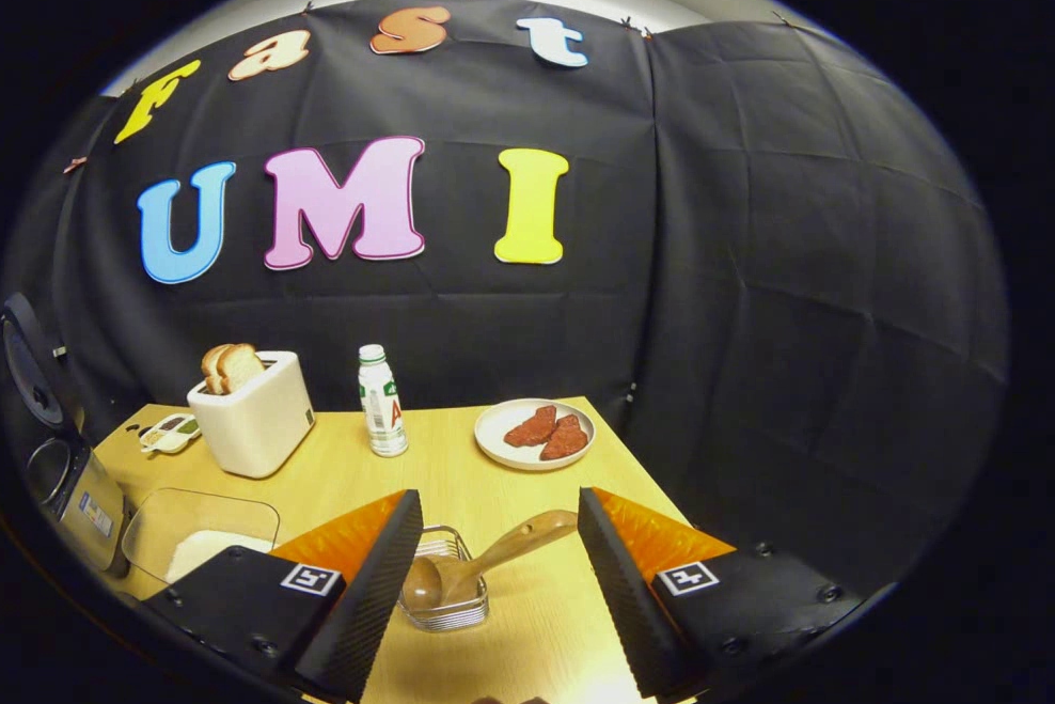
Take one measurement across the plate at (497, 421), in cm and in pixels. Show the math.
Physical span ≈ 21.1 cm
Edge pixels: (475, 434), (595, 434)
Span in pixels = 595 - 475 = 120 px
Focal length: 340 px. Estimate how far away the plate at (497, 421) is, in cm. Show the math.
Distance from the camera = focal length · physical span / span in pixels = 340 · 21.1 / 120 = 59.8 cm
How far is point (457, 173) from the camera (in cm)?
70.6
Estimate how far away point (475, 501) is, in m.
0.438
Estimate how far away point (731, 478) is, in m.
0.664
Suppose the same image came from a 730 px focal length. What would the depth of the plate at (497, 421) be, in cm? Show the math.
Distance from the camera = focal length · physical span / span in pixels = 730 · 21.1 / 120 = 128.4 cm
